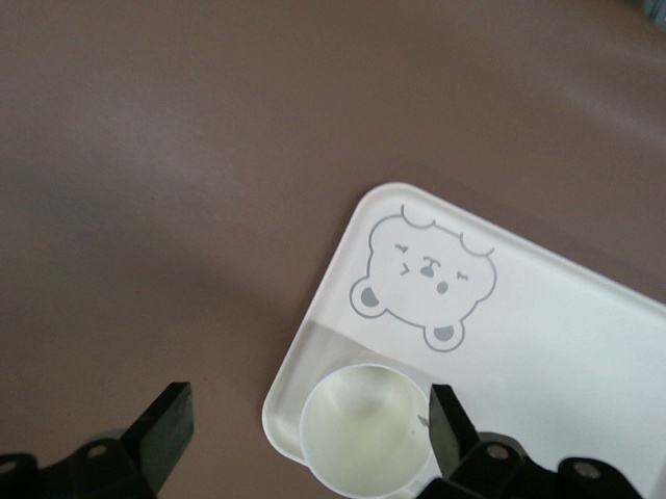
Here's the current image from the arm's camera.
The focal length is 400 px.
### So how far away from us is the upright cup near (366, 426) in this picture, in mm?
303 mm

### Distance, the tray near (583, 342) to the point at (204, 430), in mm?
299 mm

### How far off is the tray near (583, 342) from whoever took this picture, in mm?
308 mm

